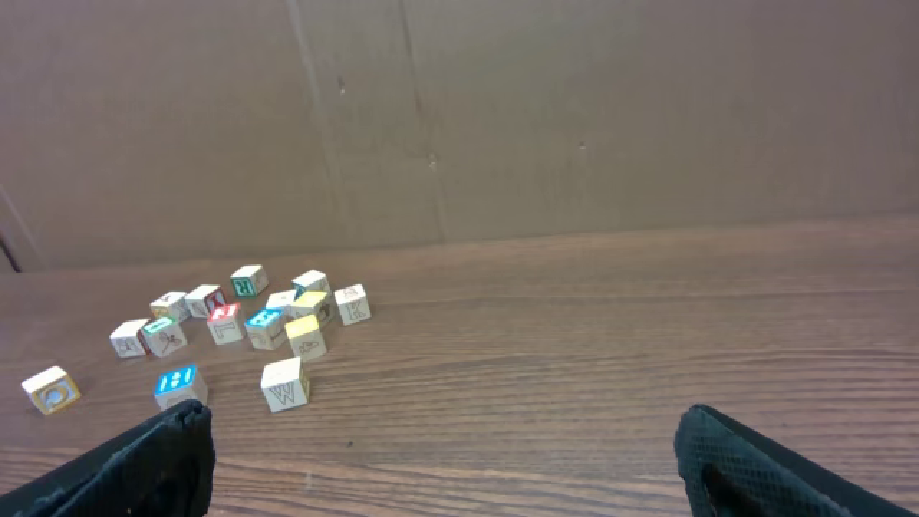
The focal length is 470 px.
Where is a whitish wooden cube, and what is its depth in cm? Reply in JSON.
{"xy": [52, 389], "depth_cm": 43.4}
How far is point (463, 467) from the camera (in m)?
0.31
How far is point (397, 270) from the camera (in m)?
0.60
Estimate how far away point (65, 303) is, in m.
0.68
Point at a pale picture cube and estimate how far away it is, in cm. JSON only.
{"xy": [180, 385], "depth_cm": 39.6}
